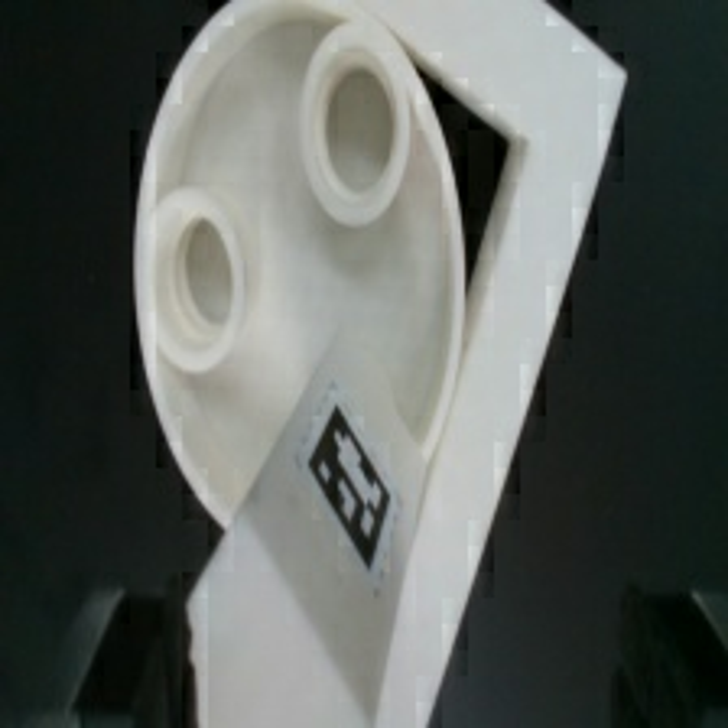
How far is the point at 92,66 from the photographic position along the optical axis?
0.183 m

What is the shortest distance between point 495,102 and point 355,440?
0.223 feet

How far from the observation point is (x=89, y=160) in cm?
18.7

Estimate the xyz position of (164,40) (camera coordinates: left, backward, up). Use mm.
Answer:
(72, -181, 63)

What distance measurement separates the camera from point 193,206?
0.155 metres

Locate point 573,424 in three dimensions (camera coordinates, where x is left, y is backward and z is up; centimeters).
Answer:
(-7.4, -18.7, -1.4)

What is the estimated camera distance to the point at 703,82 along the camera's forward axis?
171 millimetres

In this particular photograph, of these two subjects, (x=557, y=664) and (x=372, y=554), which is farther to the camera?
(x=557, y=664)

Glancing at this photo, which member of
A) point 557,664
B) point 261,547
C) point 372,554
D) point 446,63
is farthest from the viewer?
point 557,664

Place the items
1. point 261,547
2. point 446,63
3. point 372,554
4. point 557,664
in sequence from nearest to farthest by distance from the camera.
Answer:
1. point 261,547
2. point 372,554
3. point 446,63
4. point 557,664

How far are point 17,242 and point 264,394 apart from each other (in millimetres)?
100

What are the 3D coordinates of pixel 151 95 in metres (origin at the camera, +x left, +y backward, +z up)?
(0.078, -0.183, 0.052)

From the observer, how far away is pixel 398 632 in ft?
0.555

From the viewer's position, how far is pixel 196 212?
0.158 meters

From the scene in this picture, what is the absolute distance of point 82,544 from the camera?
20.6 centimetres

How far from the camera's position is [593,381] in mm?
185

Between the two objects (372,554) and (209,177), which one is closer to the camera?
(372,554)

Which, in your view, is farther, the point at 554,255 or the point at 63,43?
the point at 63,43

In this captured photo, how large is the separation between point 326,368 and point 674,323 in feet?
0.414

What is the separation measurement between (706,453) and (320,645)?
15.8 cm

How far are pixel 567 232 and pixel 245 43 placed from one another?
105mm

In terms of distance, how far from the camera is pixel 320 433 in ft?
0.405
